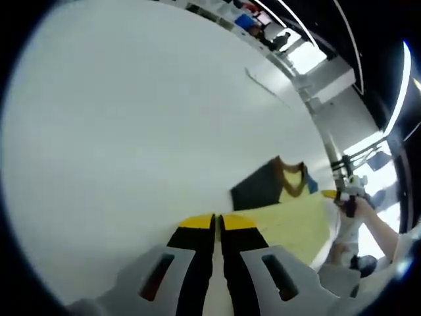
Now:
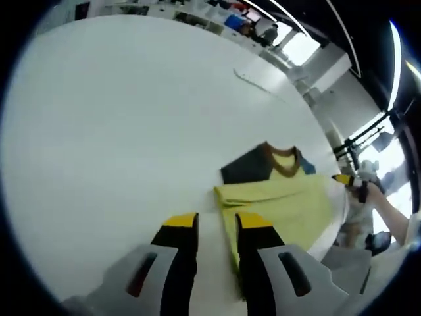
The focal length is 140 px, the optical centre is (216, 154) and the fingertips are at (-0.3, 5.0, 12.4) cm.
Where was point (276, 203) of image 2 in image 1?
[283, 226]
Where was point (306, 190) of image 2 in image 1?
[309, 211]
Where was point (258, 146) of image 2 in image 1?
[270, 161]
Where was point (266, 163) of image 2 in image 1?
[275, 180]
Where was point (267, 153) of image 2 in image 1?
[278, 170]
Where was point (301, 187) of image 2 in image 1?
[305, 208]
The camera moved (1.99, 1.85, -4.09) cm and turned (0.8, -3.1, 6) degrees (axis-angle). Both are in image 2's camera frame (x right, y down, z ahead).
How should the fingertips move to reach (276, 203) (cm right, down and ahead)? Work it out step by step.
Match in image 1: (283, 226)
Lens distortion: too large to triangulate
Estimated depth ~ 20.0 cm
Right of the camera ~ 9.7 cm
Down from the camera ~ 7.7 cm
Offset = (right, down, depth) - fingertips = (9.7, 7.7, 20.0) - (-0.3, 5.0, 12.4) = (10.0, 2.7, 7.6) cm
Would the fingertips close on that exact spot? no
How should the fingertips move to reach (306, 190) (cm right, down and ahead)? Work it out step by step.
Match in image 1: (309, 211)
Lens distortion: too large to triangulate
Estimated depth ~ 26.3 cm
Right of the camera ~ 20.4 cm
Down from the camera ~ 8.1 cm
Offset = (right, down, depth) - fingertips = (20.4, 8.1, 26.3) - (-0.3, 5.0, 12.4) = (20.7, 3.1, 13.9) cm
Would the fingertips close on that exact spot? no
